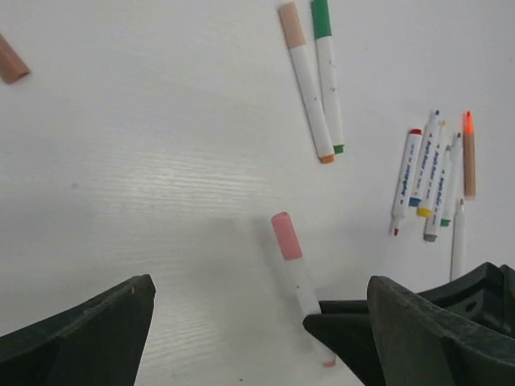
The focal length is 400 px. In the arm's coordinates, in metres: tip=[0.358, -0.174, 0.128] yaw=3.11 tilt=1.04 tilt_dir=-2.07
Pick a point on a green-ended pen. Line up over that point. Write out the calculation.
Green-ended pen: pixel (327, 87)
Where the gripper would land: (149, 265)
Error right in the picture ≈ 0.143 m
Error up in the picture ≈ 0.138 m
Picture right, in the arm's axes = (cos(yaw), sin(yaw)) = (cos(3.11), sin(3.11)) = (-1.000, 0.032)
Picture up, in the arm's axes = (-sin(yaw), cos(yaw)) = (-0.032, -1.000)
Move = error right × picture right + error up × picture up = 0.143 × (-1.000, 0.032) + 0.138 × (-0.032, -1.000) = (-0.147, -0.133) m
Goal = tip + move = (0.358, -0.174) + (-0.147, -0.133) = (0.211, -0.307) m
Length of the move = √((-0.147)² + (-0.133)²) = 0.198 m
Lined up to begin with (within 0.02 m)? 0.198 ≥ 0.02, so no
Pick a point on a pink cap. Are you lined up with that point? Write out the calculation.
Pink cap: pixel (283, 224)
Where the gripper would land: (149, 265)
Error right in the picture ≈ 0.093 m
Error up in the picture ≈ 0.026 m
Picture right, in the arm's axes = (cos(yaw), sin(yaw)) = (cos(3.11), sin(3.11)) = (-1.000, 0.032)
Picture up, in the arm's axes = (-sin(yaw), cos(yaw)) = (-0.032, -1.000)
Move = error right × picture right + error up × picture up = 0.093 × (-1.000, 0.032) + 0.026 × (-0.032, -1.000) = (-0.094, -0.023) m
Goal = tip + move = (0.358, -0.174) + (-0.094, -0.023) = (0.264, -0.197) m
Length of the move = √((-0.094)² + (-0.023)²) = 0.097 m
Lined up (within 0.02 m)? 0.097 ≥ 0.02, so no
